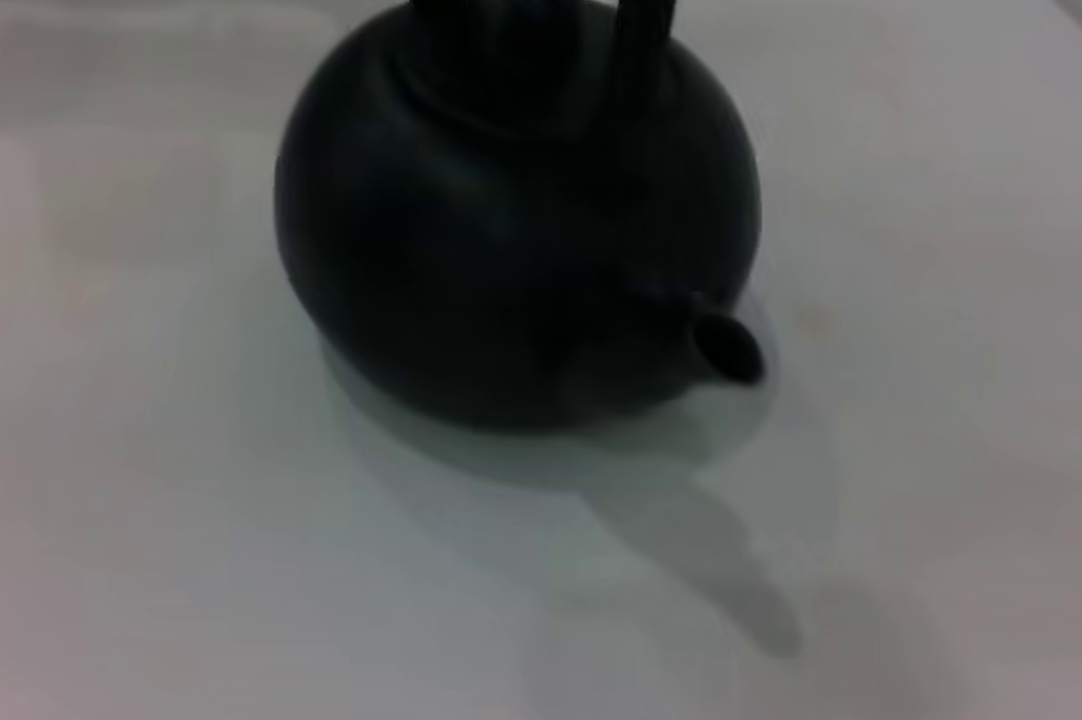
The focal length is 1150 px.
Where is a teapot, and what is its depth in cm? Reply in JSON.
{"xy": [511, 235], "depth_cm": 25.9}
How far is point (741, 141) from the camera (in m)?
0.29
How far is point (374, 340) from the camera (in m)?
0.29
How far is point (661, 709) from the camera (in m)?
0.27
